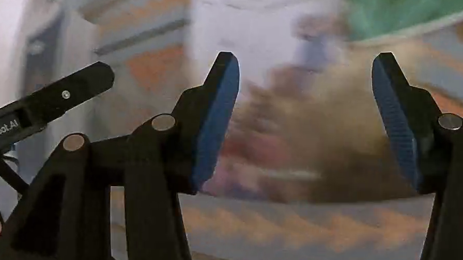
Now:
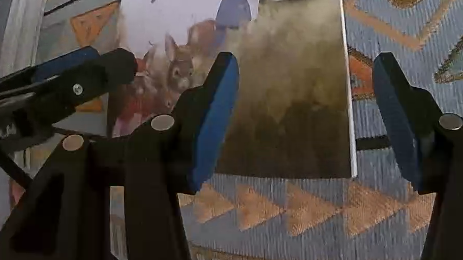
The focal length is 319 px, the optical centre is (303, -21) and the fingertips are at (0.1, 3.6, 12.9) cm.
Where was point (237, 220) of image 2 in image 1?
[324, 243]
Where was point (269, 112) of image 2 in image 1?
[357, 146]
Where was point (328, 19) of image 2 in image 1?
[409, 60]
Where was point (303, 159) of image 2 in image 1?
[398, 186]
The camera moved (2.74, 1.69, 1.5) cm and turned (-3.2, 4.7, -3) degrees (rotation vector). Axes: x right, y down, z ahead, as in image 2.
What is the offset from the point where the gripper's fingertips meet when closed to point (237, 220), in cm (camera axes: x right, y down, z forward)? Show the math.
In image 1: (324, 243)
Lens distortion: too large to triangulate
Depth ≈ 12.1 cm
Right of the camera ≈ -3.2 cm
Down from the camera ≈ 11.9 cm
Offset = (right, down, depth) - fingertips = (-3.2, 11.9, 12.1) - (0.1, 3.6, 12.9) = (-3.3, 8.3, -0.8) cm
Between the fingers? no
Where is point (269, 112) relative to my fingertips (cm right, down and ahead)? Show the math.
In image 1: (357, 146)
Lens distortion: too large to triangulate
Depth ≈ 14.0 cm
Right of the camera ≈ -1.6 cm
Down from the camera ≈ 6.3 cm
Offset = (right, down, depth) - fingertips = (-1.6, 6.3, 14.0) - (0.1, 3.6, 12.9) = (-1.7, 2.7, 1.1) cm
Between the fingers? no
